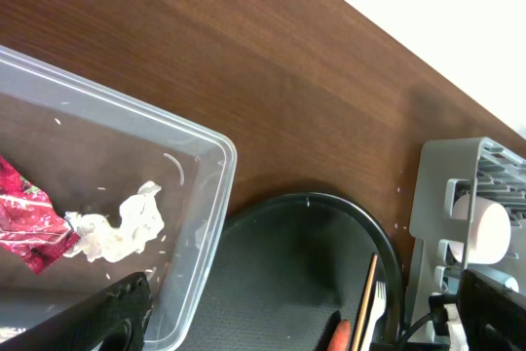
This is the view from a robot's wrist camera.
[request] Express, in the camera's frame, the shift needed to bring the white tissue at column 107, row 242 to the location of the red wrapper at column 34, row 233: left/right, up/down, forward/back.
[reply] 49 millimetres to the left / 12 millimetres up / 22 millimetres back.
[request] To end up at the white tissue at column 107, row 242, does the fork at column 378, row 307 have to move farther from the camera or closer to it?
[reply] Closer.
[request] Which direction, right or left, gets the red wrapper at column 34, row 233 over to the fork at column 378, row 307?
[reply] Right.
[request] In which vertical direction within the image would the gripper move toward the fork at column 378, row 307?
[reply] Down.
